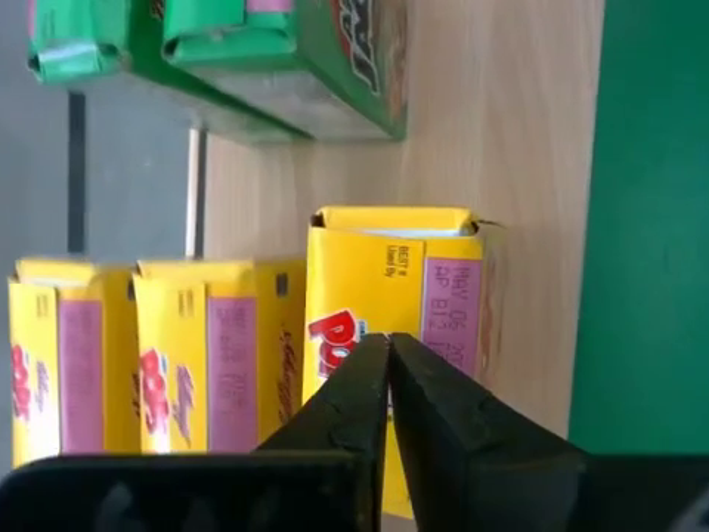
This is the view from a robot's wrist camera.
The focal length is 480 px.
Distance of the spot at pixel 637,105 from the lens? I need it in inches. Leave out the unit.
9.2
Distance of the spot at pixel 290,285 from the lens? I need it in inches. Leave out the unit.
5.5
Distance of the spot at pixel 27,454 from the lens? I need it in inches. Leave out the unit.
5.8
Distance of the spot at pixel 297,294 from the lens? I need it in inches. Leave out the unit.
5.7
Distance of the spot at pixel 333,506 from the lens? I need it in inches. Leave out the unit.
1.4
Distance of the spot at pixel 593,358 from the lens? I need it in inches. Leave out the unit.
9.7
